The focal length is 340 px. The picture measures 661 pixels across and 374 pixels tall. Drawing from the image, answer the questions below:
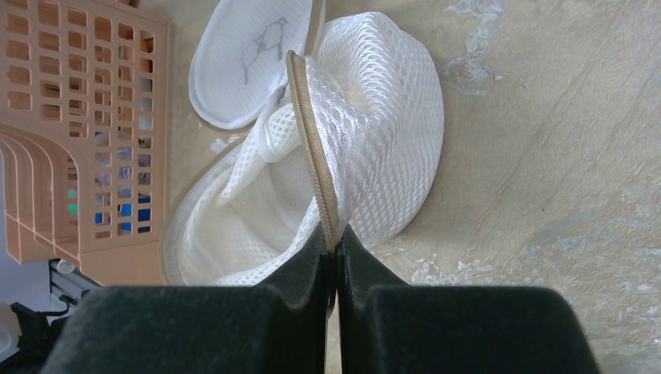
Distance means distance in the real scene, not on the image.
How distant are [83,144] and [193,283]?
0.717ft

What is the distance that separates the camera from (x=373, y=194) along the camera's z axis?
16.4 cm

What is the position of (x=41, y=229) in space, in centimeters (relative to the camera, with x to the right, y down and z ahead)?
(-37.7, 4.8, 42.4)

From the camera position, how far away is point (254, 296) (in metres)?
0.035

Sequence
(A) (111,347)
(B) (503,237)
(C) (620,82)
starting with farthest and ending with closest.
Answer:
(B) (503,237)
(C) (620,82)
(A) (111,347)

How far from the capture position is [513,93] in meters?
0.180

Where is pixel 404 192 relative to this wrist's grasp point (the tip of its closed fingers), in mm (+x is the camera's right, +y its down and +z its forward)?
(39, -16, 36)

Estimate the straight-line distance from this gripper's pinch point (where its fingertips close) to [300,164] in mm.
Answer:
103

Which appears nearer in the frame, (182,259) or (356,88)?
(356,88)

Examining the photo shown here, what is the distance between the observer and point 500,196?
0.610 ft

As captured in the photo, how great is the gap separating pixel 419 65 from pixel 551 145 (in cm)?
8.0

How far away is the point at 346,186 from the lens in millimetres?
128

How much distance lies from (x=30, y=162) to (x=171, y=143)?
0.192 metres

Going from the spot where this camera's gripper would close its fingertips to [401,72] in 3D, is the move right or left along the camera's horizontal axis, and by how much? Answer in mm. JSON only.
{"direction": "right", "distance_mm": 34}

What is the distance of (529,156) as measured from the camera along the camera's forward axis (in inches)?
6.96

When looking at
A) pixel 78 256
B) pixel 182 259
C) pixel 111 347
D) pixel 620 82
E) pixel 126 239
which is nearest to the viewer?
pixel 111 347

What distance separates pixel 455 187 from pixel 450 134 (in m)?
0.032

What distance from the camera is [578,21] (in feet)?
0.531

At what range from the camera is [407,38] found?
187mm

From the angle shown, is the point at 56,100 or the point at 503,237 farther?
the point at 56,100

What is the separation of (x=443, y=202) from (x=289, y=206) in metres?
0.112

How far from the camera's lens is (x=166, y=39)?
14.62 inches

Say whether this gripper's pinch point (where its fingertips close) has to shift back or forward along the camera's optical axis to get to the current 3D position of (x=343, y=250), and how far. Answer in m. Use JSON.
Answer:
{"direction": "back", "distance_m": 0.042}

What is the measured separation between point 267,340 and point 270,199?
0.216m

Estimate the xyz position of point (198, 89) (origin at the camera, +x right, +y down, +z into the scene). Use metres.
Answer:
(-0.119, -0.088, 0.289)

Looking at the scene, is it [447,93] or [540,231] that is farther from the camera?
[447,93]

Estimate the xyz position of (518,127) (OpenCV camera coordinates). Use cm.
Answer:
(9.8, -3.4, 17.9)
